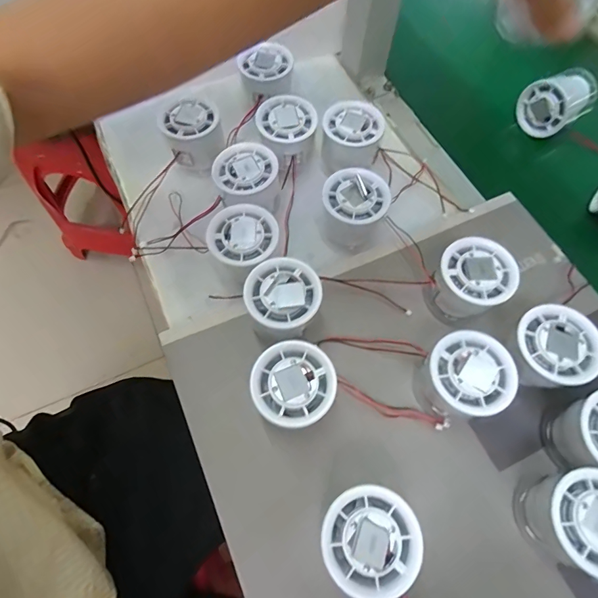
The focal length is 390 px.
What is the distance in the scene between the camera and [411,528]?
0.229 meters

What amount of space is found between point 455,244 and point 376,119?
148 millimetres

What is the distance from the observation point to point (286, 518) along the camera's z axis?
0.279 metres

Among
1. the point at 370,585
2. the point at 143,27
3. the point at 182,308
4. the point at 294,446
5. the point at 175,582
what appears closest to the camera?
the point at 143,27

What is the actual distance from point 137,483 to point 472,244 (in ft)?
1.403

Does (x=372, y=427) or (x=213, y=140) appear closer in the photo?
(x=372, y=427)

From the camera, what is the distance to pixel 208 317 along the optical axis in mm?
340

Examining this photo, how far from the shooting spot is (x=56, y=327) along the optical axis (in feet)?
4.063

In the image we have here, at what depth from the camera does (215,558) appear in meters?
0.444

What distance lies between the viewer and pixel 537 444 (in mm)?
295

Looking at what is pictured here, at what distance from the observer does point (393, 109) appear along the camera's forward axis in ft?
1.500

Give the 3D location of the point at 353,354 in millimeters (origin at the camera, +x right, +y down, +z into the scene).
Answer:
(46, 47, 326)

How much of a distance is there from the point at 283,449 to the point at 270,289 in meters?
0.125

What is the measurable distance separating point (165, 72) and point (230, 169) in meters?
0.114

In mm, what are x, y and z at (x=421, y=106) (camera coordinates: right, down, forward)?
(177, -279, 561)

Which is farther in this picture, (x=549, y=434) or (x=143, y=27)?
(x=549, y=434)

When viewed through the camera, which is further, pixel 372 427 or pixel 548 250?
pixel 548 250

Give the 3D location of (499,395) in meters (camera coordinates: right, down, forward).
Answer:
(0.136, 0.065, 0.264)

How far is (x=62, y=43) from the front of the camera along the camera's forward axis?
0.632 ft

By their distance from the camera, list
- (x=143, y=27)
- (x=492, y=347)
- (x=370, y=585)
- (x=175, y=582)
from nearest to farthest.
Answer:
(x=143, y=27) < (x=370, y=585) < (x=492, y=347) < (x=175, y=582)

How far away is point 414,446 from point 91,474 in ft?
1.108

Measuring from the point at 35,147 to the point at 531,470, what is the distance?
1.031 meters

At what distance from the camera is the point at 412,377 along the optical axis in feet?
1.030
